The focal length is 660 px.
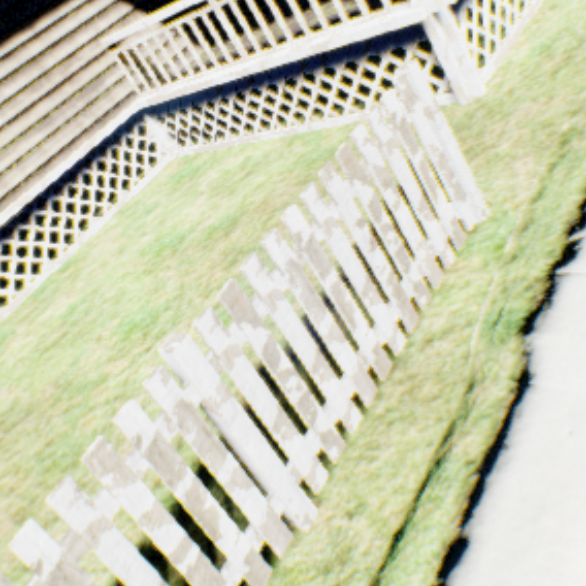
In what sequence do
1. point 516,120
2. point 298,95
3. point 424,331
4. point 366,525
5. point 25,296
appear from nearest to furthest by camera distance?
point 366,525
point 424,331
point 516,120
point 298,95
point 25,296

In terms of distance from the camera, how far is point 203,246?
22.7ft

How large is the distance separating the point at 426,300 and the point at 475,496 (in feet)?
4.71

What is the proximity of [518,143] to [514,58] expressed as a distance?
5.69 feet

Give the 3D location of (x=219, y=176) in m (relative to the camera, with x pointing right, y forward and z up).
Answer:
(-0.96, 8.29, 1.53)

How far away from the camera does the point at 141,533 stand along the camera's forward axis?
4.23 meters

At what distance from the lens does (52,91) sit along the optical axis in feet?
27.3

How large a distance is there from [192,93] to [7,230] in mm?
3042

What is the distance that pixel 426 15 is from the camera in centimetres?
591

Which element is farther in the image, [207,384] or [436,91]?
[436,91]

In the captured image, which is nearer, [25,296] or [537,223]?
[537,223]

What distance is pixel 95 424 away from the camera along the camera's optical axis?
211 inches

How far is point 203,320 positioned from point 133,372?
2.79m

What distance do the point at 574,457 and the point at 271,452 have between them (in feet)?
4.45

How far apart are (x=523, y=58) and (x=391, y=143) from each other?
332 cm

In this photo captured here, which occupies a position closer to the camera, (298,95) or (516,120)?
(516,120)

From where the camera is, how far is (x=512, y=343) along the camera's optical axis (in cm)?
381

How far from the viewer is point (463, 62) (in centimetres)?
625

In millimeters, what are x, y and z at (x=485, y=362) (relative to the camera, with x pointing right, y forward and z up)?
(1013, 3822, -329)

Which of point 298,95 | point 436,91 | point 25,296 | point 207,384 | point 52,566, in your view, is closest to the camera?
point 52,566

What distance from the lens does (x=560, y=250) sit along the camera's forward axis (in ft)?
13.7

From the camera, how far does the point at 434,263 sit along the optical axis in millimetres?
4479

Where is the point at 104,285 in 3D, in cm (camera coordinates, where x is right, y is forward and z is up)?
(-217, 742, 12)
